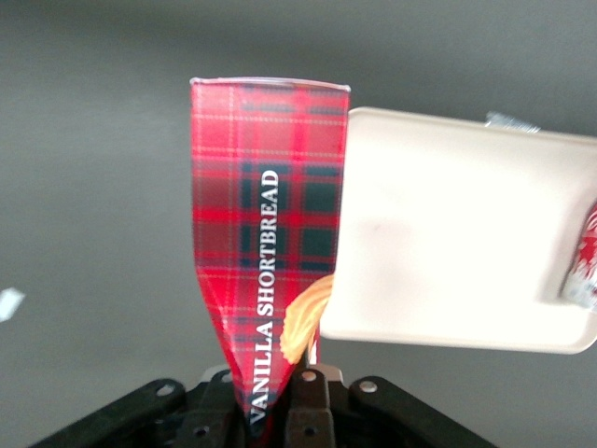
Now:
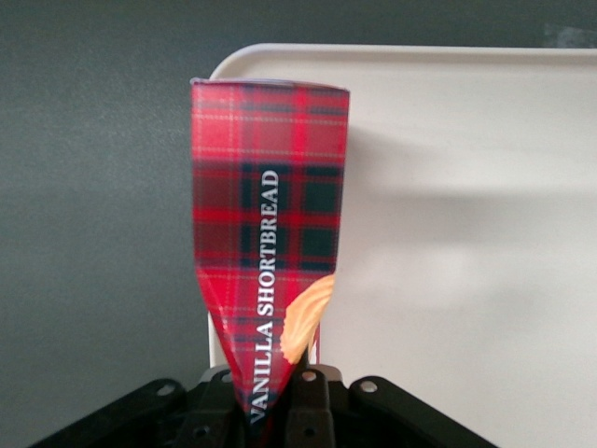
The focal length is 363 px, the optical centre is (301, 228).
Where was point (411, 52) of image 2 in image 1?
[427, 118]
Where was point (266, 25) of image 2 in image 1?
[362, 97]
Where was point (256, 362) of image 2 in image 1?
moved
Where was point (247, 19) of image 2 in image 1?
[354, 93]
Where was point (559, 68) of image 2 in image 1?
[491, 132]
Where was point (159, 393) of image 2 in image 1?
on the gripper
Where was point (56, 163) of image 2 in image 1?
hidden
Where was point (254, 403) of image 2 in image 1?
moved
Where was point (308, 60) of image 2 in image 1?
[380, 116]
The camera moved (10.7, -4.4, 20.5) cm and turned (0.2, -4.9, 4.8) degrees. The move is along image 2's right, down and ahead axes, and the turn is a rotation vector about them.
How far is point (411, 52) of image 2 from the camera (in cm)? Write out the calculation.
In image 1: (427, 118)
Lens distortion: small
Without the rotation = (427, 118) rotated by (-0.2, 4.9, -4.8) degrees = (453, 104)
Shift in y = 104 - 52 = 52 px
Pixels from centre = 104 - 228 = -124 px
Depth = (focal length × move down - pixels from centre × move ahead) / shift = (363 × (-4.4) - (-124) × 20.5) / 52 = (-1597.2 - (-2542)) / 52 = 944.8 / 52 = 18.2 cm
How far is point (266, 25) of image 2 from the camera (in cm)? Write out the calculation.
In image 1: (362, 97)
Lens distortion: small
Without the rotation = (362, 97) rotated by (-0.2, 4.9, -4.8) degrees = (383, 90)
Shift in x = 383 - 266 = 117 px
Pixels from centre = 383 - 301 = 82 px
Depth = (focal length × move right - pixels from centre × move ahead) / shift = (363 × 10.7 - 82 × 20.5) / 117 = (3884.1 - 1681) / 117 = 2203.1 / 117 = 18.8 cm
